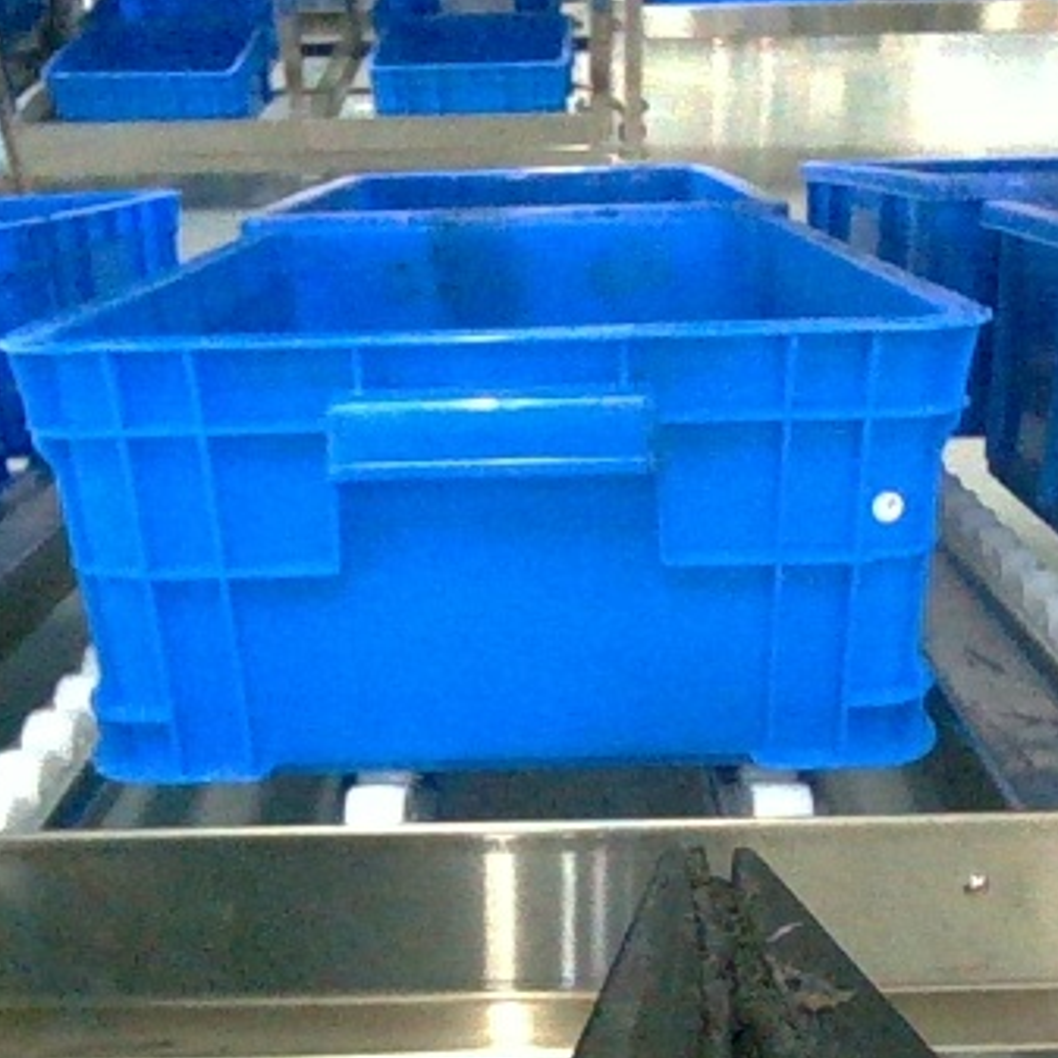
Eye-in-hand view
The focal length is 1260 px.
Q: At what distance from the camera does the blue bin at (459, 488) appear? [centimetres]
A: The camera is 39.8 cm from the blue bin at (459, 488).
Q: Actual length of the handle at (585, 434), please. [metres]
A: My estimate is 0.098 m.
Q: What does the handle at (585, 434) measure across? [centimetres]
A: I'd put it at 2.3 cm.
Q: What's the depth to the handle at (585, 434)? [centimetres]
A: 38.1 cm.
